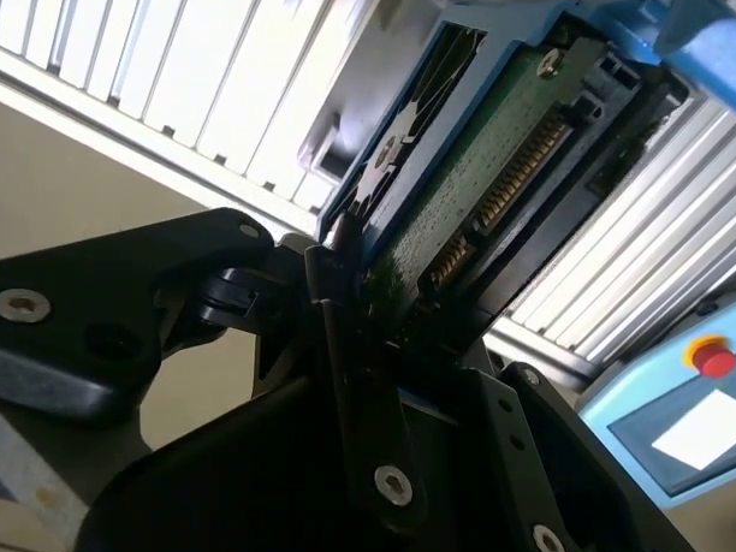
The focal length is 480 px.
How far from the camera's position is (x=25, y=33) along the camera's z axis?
310 millimetres

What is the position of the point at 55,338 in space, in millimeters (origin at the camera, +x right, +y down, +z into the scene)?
(-43, 9, 64)

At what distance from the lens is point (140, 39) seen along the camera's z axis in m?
0.313

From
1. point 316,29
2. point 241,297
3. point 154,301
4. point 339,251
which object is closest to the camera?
point 154,301

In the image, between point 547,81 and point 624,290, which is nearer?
point 547,81

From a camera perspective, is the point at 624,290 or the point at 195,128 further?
the point at 624,290

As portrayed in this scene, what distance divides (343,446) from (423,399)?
41 mm

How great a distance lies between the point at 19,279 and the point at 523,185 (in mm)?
88

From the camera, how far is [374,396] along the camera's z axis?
0.082 m

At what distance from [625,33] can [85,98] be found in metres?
0.359

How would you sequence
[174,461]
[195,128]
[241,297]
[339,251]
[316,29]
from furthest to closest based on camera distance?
[195,128], [316,29], [339,251], [241,297], [174,461]

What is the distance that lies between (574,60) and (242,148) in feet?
0.978

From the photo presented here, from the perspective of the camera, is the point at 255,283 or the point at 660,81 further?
the point at 255,283

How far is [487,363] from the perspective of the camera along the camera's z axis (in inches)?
4.63

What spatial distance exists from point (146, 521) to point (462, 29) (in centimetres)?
15.1

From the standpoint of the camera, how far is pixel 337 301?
0.110 m

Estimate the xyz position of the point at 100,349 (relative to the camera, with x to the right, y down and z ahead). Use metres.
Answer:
(-0.038, 0.010, 0.067)

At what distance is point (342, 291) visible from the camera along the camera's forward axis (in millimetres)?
116

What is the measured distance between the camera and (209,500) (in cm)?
6.0

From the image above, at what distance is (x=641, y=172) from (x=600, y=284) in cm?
10.1

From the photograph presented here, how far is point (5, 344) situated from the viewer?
60 millimetres

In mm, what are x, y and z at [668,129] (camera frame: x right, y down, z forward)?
(218, -106, 345)

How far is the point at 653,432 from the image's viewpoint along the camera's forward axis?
18.26 inches
